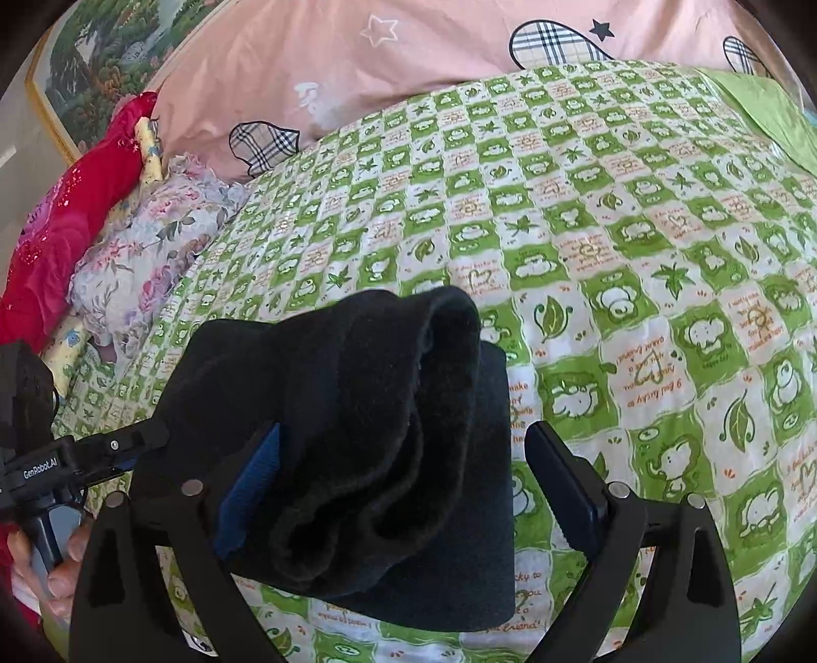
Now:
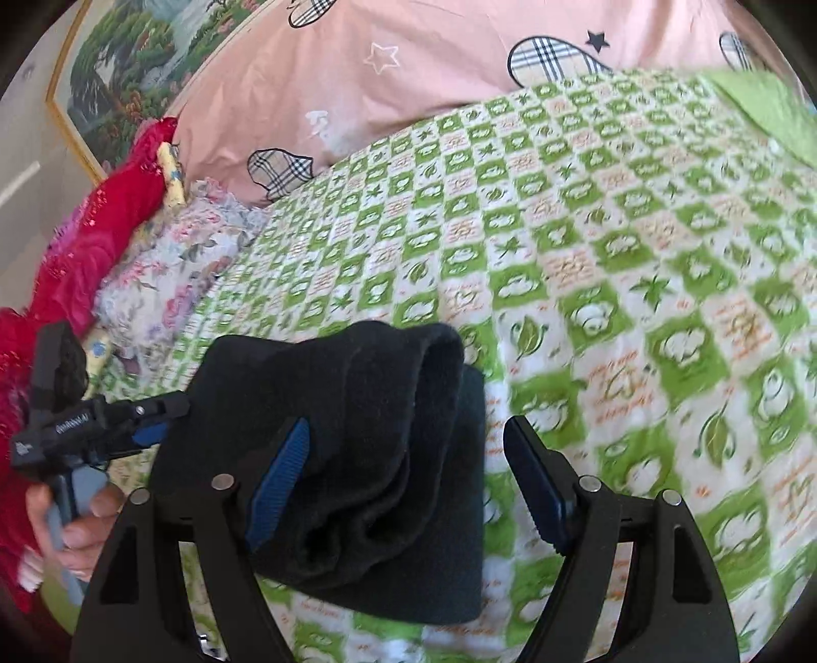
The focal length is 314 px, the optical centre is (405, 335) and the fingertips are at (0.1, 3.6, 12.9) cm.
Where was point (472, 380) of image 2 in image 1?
[492, 358]
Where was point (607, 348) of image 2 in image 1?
[634, 332]
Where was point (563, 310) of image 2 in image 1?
[587, 293]
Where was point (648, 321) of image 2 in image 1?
[671, 307]
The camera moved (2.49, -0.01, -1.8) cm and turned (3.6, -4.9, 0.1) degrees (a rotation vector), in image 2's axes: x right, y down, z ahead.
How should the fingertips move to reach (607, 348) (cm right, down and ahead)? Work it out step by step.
In image 1: (634, 332)
Lens distortion: too large to triangulate
Estimated depth: about 14.0 cm
Right of the camera: about 10.6 cm
Down from the camera: about 0.6 cm
Offset = (right, down, depth) - fingertips = (10.6, 0.6, 14.0) - (0.1, 3.6, 12.9) = (10.5, -3.0, 1.1) cm
Is that point where the fingertips would close? no
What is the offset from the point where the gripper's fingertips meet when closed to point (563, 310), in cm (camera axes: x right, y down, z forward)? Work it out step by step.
In image 1: (587, 293)
Lens distortion: too large to triangulate
Estimated depth: about 17.0 cm
Right of the camera: about 9.5 cm
Down from the camera: about -1.5 cm
Offset = (right, down, depth) - fingertips = (9.5, -1.5, 17.0) - (0.1, 3.6, 12.9) = (9.4, -5.1, 4.1) cm
Is that point where the fingertips would close? no
